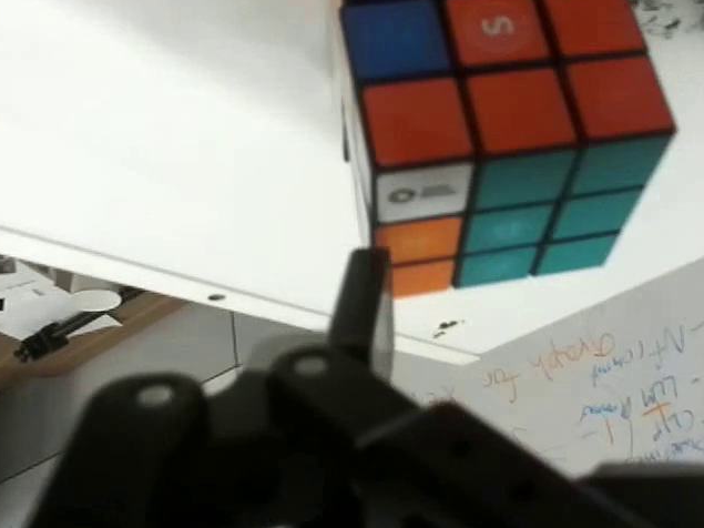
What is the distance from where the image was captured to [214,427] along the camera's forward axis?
112 mm

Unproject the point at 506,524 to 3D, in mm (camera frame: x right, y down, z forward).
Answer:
(15, 25, 76)

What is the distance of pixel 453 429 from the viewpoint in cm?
9.1

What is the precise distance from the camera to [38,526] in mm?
90

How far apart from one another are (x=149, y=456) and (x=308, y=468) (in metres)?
0.027

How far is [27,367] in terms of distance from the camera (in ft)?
6.343

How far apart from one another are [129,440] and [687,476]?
0.213 ft

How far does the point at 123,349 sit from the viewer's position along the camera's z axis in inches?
76.24

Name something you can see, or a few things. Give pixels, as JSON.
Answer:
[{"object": "cube", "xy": [504, 102]}]

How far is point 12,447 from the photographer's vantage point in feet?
6.515

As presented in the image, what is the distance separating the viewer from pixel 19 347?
1.834 m

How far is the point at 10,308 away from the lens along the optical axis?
167.8 cm

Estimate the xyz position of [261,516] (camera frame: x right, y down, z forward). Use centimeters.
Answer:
(-1.2, 3.6, 11.9)
